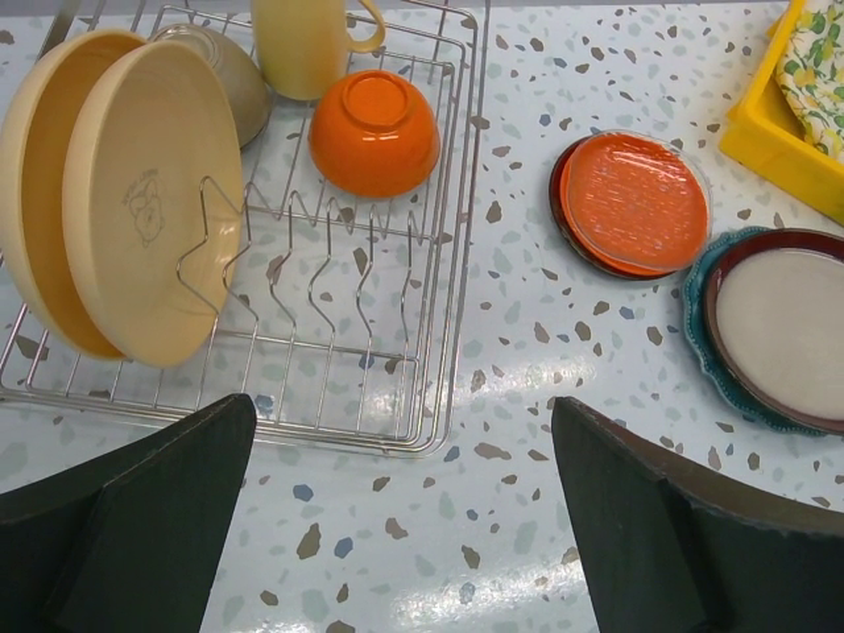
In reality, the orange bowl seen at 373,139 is 10.8 centimeters wide.
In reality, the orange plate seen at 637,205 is 15.1 centimeters wide.
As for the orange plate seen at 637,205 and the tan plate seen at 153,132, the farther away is the orange plate.
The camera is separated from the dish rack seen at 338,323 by 43.5 centimeters.
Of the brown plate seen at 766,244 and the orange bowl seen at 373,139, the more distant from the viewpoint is the brown plate.
